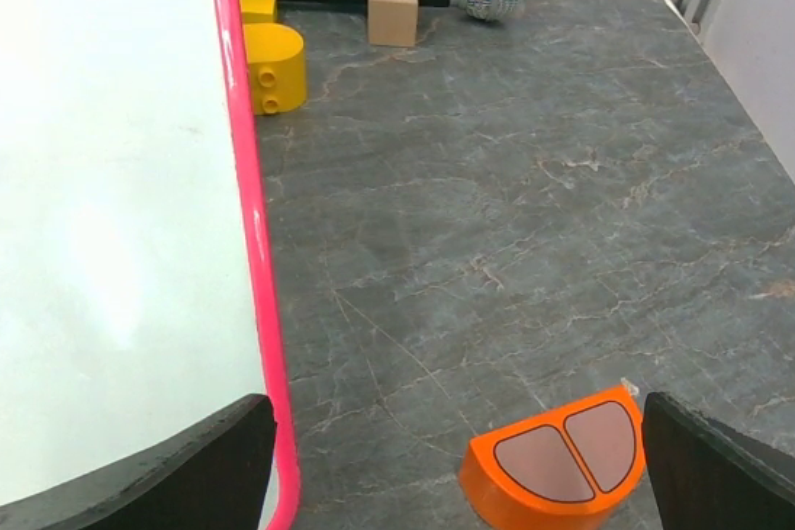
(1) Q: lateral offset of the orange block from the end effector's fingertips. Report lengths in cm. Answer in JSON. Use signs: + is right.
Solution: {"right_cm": 3.0}
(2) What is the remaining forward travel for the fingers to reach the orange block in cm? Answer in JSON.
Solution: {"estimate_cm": 1.5}
